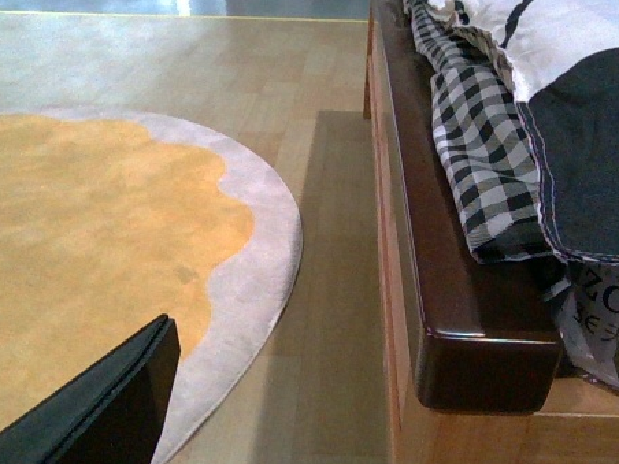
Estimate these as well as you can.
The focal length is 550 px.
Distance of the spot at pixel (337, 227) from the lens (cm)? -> 101.8 cm
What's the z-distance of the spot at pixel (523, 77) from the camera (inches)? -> 9.0 in
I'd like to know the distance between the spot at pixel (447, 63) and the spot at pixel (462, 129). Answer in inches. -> 3.1 in
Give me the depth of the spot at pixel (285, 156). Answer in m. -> 1.252 m
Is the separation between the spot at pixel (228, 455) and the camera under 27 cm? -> no
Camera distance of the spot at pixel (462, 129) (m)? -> 0.312 m
